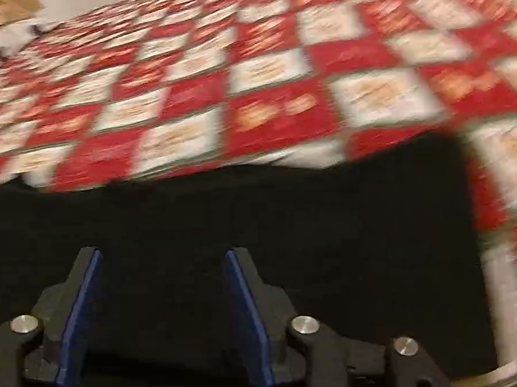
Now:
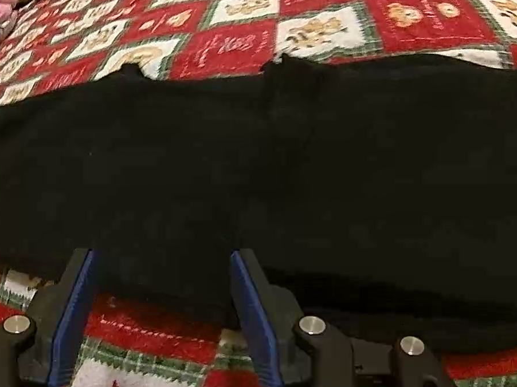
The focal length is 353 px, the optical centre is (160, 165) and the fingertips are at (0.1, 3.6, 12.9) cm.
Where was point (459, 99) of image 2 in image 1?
[263, 207]
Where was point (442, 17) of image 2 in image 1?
[290, 114]
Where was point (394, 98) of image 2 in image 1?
[203, 211]
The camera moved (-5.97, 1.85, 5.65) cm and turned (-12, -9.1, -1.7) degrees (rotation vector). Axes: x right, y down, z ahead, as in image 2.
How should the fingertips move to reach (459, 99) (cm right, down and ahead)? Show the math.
Same point in image 1: (263, 207)
Lens distortion: too large to triangulate
Depth by eye: about 12.7 cm
Right of the camera: about 15.0 cm
Down from the camera: about -3.3 cm
Offset = (right, down, depth) - fingertips = (15.0, -3.3, 12.7) - (0.1, 3.6, 12.9) = (14.9, -6.9, -0.2) cm
Between the fingers? no
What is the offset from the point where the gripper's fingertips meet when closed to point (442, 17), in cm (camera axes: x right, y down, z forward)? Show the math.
Same point in image 1: (290, 114)
Lens distortion: too large to triangulate
Depth by eye: about 18.2 cm
Right of the camera: about 21.1 cm
Down from the camera: about -11.1 cm
Offset = (right, down, depth) - fingertips = (21.1, -11.1, 18.2) - (0.1, 3.6, 12.9) = (21.0, -14.7, 5.3) cm
Between the fingers? no
